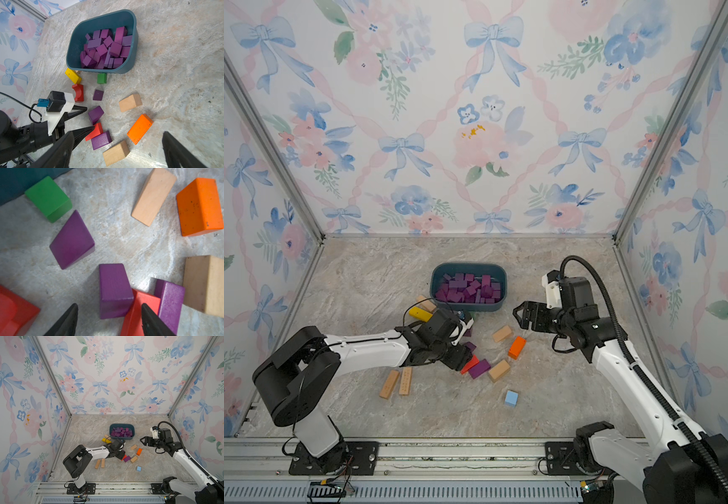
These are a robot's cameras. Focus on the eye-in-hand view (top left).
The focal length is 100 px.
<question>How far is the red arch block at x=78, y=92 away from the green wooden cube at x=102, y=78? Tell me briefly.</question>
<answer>About 11.3 cm.</answer>
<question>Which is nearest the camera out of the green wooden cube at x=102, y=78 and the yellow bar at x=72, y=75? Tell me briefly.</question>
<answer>The green wooden cube is the nearer one.</answer>
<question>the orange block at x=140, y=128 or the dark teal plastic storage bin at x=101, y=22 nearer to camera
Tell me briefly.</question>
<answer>The orange block is closer to the camera.</answer>
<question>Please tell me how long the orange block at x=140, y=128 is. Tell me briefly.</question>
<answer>Around 6.6 cm long.</answer>
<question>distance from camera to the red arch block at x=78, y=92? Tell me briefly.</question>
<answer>36.8 cm from the camera.</answer>
